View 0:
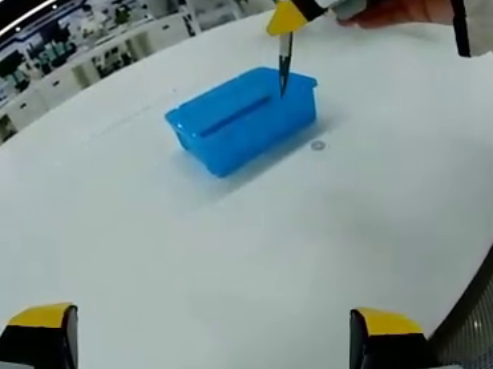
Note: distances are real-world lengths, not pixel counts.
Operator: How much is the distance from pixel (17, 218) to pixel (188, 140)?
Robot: 344 mm
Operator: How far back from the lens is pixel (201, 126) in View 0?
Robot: 378 mm
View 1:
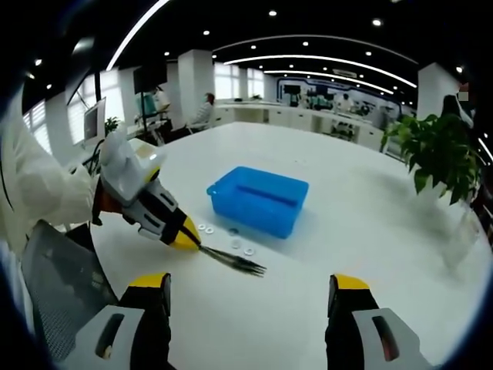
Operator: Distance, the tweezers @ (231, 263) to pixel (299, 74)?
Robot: 6430 mm
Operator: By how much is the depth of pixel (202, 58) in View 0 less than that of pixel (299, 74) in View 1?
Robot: 3729 mm
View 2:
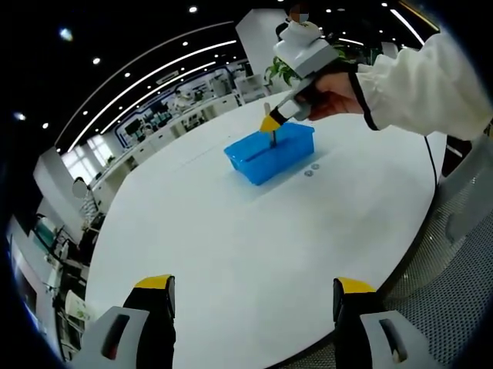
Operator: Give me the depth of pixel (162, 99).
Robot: 3998 mm
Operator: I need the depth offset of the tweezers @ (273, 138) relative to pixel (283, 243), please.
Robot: 80 mm
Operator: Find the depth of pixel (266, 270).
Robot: 182 mm
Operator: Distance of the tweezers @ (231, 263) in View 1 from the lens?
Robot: 228 mm
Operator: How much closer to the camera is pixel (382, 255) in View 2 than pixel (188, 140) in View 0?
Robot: 164 mm
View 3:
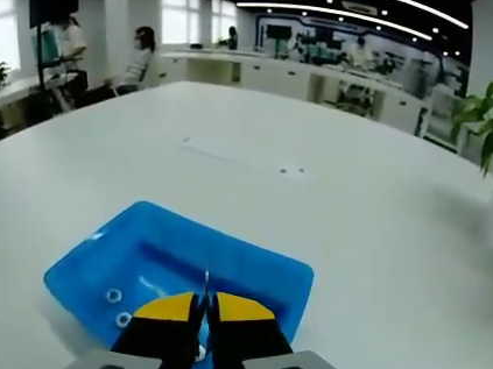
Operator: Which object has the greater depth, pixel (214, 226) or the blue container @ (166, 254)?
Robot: pixel (214, 226)
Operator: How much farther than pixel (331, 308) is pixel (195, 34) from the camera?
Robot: 4793 mm
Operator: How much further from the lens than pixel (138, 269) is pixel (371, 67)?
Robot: 3936 mm
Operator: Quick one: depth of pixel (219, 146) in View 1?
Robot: 664 mm
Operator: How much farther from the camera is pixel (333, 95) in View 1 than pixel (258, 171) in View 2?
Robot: 3709 mm
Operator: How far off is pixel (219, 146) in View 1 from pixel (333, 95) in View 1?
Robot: 5360 mm
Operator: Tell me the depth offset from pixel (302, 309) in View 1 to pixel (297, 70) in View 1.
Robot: 4198 mm
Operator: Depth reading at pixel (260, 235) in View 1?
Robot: 273 mm
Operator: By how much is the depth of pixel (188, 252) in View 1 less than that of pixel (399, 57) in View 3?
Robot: 4022 mm
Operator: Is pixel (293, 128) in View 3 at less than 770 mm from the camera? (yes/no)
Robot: yes
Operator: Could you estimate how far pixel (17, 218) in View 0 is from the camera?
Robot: 358 mm
